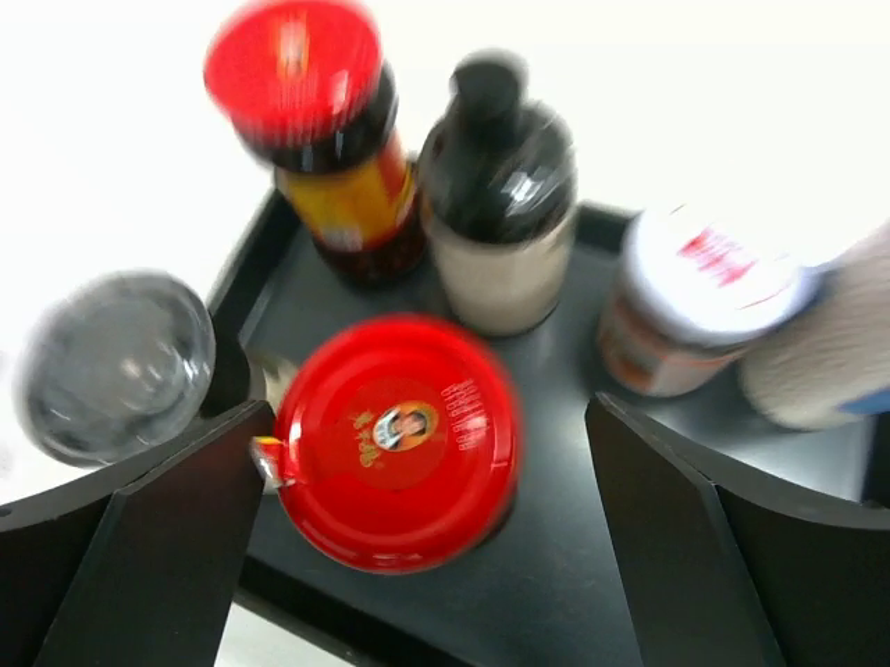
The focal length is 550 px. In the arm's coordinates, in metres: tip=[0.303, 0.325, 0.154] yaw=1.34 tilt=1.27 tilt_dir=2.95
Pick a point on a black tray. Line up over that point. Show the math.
Black tray: pixel (533, 598)
Where the gripper would land: (429, 409)
Gap right in the image ≈ 0.024 m
Gap up in the image ≈ -0.054 m
Image right, in the arm's axes = (cos(yaw), sin(yaw)) = (cos(1.34), sin(1.34)) = (0.229, 0.973)
Image up, in the arm's axes = (-sin(yaw), cos(yaw)) = (-0.973, 0.229)
Move = gap right × image right + gap up × image up = 0.024 × (0.229, 0.973) + (-0.054) × (-0.973, 0.229) = (0.058, 0.011) m
New position = tip + move = (0.303, 0.325) + (0.058, 0.011) = (0.361, 0.336) m
Length of the move = √(0.058² + 0.011²) = 0.059 m
Lined up before moving (within 0.02 m)? 0.059 ≥ 0.02, so no
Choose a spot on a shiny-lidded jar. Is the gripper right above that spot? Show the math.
Shiny-lidded jar: pixel (298, 75)
Where the gripper would land: (429, 409)
Gap right in the image ≈ -0.046 m
Gap up in the image ≈ 0.121 m
Image right, in the arm's axes = (cos(yaw), sin(yaw)) = (cos(1.34), sin(1.34)) = (0.229, 0.973)
Image up, in the arm's axes = (-sin(yaw), cos(yaw)) = (-0.973, 0.229)
Move = gap right × image right + gap up × image up = -0.046 × (0.229, 0.973) + 0.121 × (-0.973, 0.229) = (-0.128, -0.017) m
New position = tip + move = (0.303, 0.325) + (-0.128, -0.017) = (0.175, 0.308) m
Length of the move = √((-0.128)² + (-0.017)²) = 0.129 m
Lined up (within 0.02 m)? 0.129 ≥ 0.02, so no
